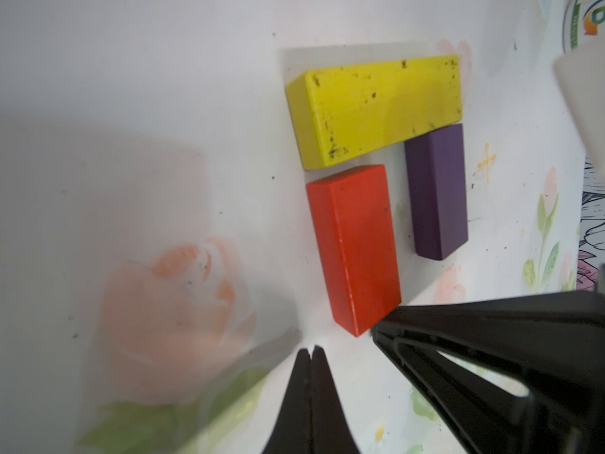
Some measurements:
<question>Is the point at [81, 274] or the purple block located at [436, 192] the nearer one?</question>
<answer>the point at [81, 274]</answer>
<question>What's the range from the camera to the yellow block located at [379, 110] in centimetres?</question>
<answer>about 9.3cm</answer>
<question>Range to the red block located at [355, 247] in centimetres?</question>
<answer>about 9.5cm</answer>
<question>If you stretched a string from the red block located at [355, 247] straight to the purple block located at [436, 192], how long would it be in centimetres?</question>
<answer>about 5.5cm</answer>
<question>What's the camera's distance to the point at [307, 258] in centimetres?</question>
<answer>about 10.4cm</answer>
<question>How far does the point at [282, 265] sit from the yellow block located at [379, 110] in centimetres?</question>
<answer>about 6.6cm</answer>
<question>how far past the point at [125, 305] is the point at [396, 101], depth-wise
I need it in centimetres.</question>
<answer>about 2.3cm</answer>
